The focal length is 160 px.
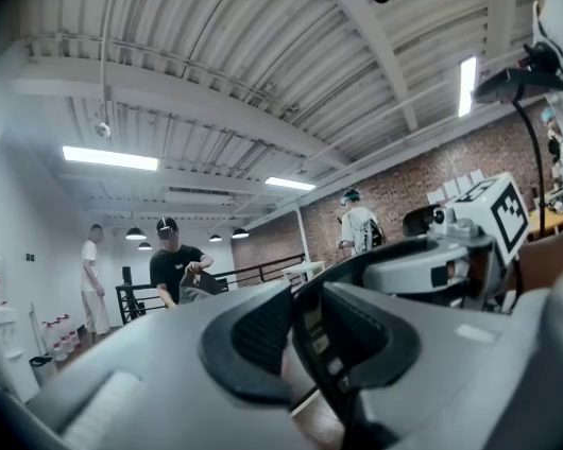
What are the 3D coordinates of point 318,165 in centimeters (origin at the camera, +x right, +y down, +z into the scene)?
(84.2, -139.7, 345.3)

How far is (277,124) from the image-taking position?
186.8cm

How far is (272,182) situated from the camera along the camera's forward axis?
2.720 m

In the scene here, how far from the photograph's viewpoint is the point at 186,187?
2.862 metres

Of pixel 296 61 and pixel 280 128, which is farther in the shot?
pixel 280 128

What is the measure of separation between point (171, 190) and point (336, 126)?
335.2cm

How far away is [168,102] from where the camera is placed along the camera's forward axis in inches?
41.06

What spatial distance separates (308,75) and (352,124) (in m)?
1.265

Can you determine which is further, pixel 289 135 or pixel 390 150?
pixel 390 150

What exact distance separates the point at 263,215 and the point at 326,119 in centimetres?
372.1

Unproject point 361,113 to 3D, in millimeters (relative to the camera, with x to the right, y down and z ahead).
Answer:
(1228, -1740, 1914)

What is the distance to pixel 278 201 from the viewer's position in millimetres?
4990

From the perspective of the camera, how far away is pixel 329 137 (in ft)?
8.178

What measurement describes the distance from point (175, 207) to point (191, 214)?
0.505m

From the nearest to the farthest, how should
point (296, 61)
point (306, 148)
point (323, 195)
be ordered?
point (296, 61) → point (306, 148) → point (323, 195)

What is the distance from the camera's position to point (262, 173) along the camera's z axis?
352.1cm

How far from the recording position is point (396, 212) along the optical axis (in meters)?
2.728

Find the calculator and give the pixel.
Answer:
(322, 365)
